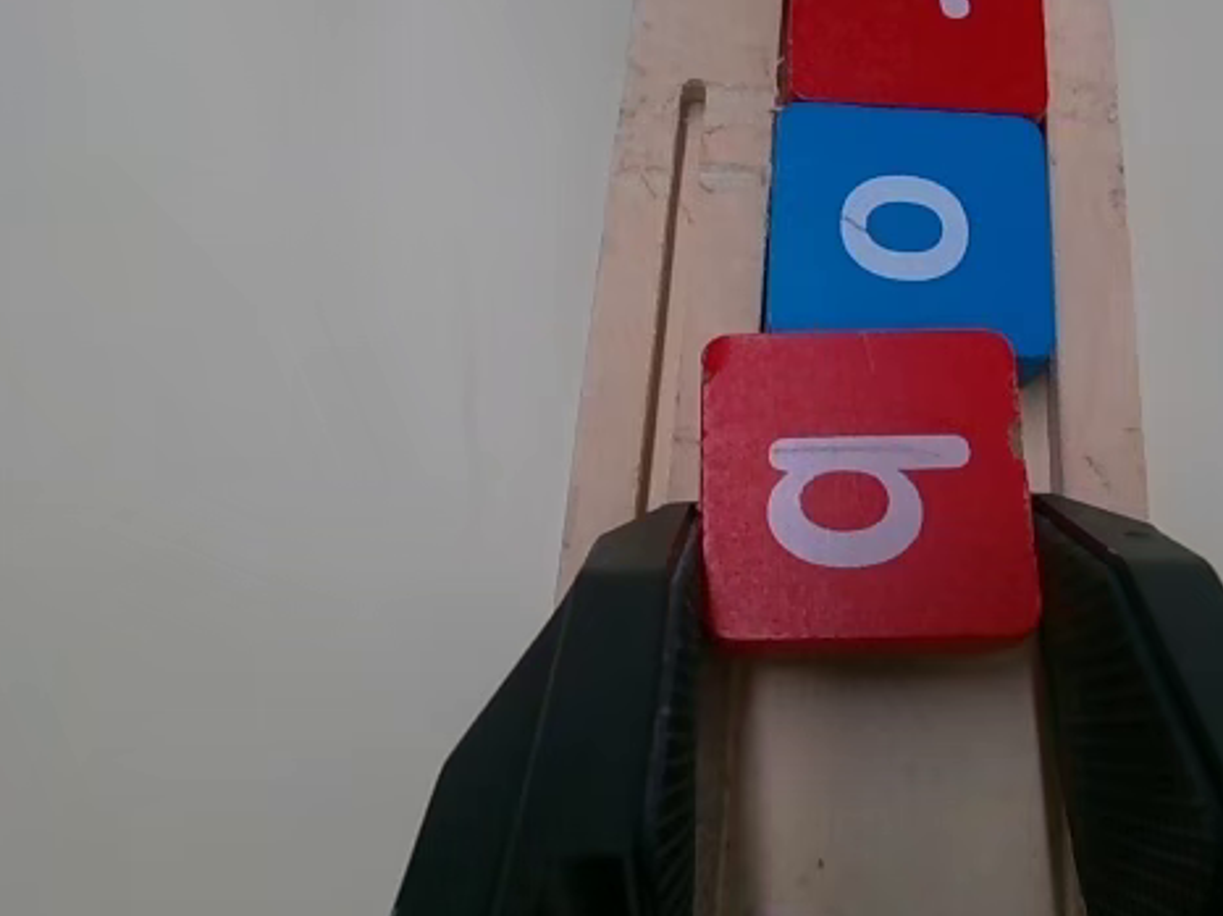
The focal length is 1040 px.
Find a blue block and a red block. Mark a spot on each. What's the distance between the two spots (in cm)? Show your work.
Blue block: at (909, 213), depth ≈ 11.1 cm
Red block: at (867, 528), depth ≈ 9.1 cm
Gap across the image ≈ 3.3 cm
Depth gap = 11.1 - 9.1 = 2.0 cm
Distance = √(gap across the image² + depth gap²) = √(3.3² + 2.0²) = 3.9 cm
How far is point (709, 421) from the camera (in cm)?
9.6
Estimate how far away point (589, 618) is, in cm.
7.4
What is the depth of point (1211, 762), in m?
0.063
